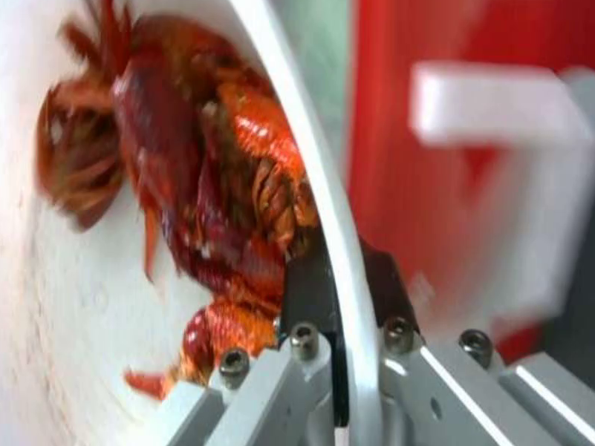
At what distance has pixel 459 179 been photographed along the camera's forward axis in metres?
0.25

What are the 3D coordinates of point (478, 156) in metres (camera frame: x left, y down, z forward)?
(-0.126, -0.034, 0.249)

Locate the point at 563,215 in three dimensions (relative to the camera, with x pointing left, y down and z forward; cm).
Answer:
(-23.3, -0.5, 31.2)

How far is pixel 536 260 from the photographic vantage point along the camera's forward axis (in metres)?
0.32

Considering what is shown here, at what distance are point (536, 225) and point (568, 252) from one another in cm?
10.9

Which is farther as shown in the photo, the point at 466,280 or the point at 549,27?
the point at 466,280

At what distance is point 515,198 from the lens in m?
0.28

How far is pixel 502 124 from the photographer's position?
22.2cm

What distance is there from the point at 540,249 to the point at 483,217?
93mm

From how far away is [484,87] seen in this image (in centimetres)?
21.8

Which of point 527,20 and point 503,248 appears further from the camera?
point 503,248

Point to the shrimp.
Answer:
(201,194)

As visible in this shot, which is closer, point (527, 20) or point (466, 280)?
point (527, 20)

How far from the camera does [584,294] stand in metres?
0.36

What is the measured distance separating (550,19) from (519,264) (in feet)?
0.51

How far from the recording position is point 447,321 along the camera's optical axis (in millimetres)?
318

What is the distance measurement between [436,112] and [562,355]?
11.77 inches

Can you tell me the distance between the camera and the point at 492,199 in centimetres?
26.8
